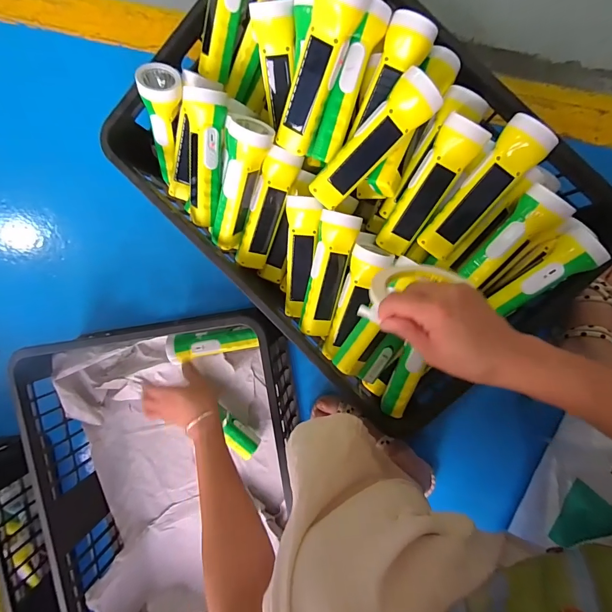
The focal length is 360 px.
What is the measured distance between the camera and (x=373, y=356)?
494 mm

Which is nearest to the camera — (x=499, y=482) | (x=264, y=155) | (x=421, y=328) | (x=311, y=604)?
(x=311, y=604)

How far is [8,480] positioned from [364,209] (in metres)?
0.75

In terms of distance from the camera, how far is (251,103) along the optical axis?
0.51m

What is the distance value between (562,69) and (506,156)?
29.1 centimetres

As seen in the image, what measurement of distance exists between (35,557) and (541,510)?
85.7cm

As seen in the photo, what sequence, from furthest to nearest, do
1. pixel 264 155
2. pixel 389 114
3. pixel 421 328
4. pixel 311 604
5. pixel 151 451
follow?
pixel 151 451, pixel 264 155, pixel 389 114, pixel 421 328, pixel 311 604

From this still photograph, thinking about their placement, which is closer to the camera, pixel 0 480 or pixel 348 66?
pixel 348 66

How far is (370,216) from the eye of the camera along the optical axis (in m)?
0.53

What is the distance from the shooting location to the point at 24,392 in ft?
1.83

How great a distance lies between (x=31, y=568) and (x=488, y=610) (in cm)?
78.9

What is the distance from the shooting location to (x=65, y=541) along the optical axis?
58.8 cm

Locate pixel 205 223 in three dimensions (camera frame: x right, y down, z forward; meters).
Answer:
(-0.139, -0.115, 0.498)

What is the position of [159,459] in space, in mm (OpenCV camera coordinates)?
(-269, 282, 661)

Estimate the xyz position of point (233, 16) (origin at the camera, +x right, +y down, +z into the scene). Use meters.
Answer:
(-0.089, -0.354, 0.439)

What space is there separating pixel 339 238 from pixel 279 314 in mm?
129

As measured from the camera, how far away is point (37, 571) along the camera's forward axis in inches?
25.56

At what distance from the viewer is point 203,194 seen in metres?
0.48

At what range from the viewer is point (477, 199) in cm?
40.7

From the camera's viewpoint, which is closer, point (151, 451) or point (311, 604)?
point (311, 604)

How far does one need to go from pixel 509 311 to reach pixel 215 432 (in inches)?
15.76

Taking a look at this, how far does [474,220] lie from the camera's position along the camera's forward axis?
16.40 inches

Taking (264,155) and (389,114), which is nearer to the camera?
(389,114)
